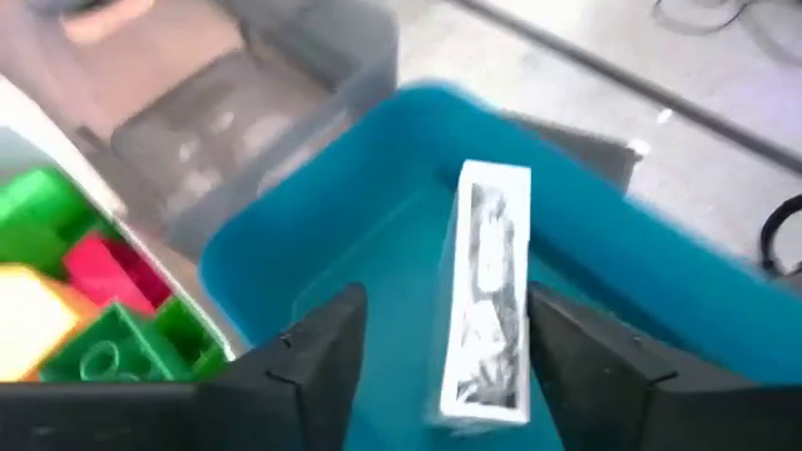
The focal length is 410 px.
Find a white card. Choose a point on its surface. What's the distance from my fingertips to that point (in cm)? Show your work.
Where the fingertips would meet: at (442, 298), depth ≈ 10.9 cm
White card: at (485, 295), depth ≈ 9.6 cm
Ahead = object depth − fingertip depth = 9.6 − 10.9 = -1.3 cm
Right of the fingertips ≈ 0.9 cm
Down from the fingertips ≈ -0.3 cm
Distance = √(ahead² + right² + down²) = √((-1.3)² + 0.9² + (-0.3)²) = 1.6 cm
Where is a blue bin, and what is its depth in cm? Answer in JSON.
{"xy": [627, 302], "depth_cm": 16.7}
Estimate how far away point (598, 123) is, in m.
1.31
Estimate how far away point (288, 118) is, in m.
0.27
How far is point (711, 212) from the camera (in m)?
1.11
